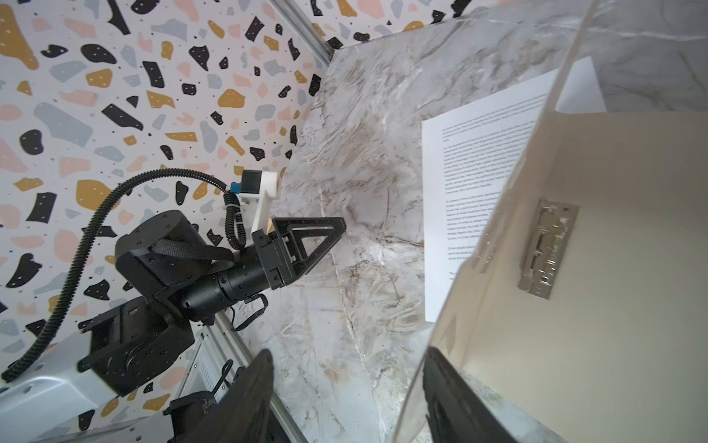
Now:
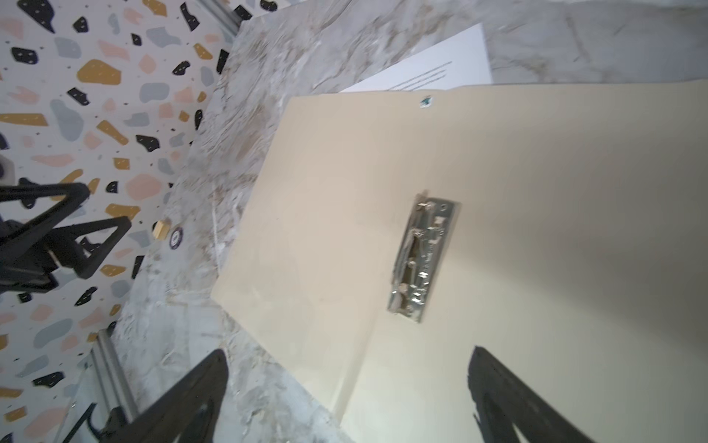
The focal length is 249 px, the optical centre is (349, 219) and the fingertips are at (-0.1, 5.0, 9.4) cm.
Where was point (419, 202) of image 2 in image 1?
[542, 205]
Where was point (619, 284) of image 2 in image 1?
out of view
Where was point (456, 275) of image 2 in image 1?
[584, 262]
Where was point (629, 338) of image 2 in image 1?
out of view
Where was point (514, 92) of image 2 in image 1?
[635, 118]
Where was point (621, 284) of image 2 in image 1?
out of view
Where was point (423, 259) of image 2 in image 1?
[550, 250]
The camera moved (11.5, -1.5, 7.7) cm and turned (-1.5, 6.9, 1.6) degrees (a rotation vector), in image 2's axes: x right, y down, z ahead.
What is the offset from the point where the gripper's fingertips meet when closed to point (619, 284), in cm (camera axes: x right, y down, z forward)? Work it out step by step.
Same point in image 1: out of view, so can't triangulate
Depth ≈ 15.3 cm
Right of the camera ≈ 16.7 cm
Down from the camera ≈ 3.7 cm
From the fingertips = (right, down, depth) - fingertips = (16.7, 3.7, 15.3) - (-0.1, 5.0, 9.4) = (16.8, -1.3, 5.9) cm
Is that point where the fingertips would close? no
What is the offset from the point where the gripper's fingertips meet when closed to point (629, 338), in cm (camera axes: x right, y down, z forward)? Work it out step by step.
Same point in image 1: out of view, so can't triangulate
Depth ≈ 14.5 cm
Right of the camera ≈ 16.4 cm
Down from the camera ≈ 6.5 cm
From the fingertips = (right, down, depth) - fingertips = (16.4, 6.5, 14.5) - (-0.1, 5.0, 9.4) = (16.5, 1.5, 5.1) cm
Is that point where the fingertips would close? no
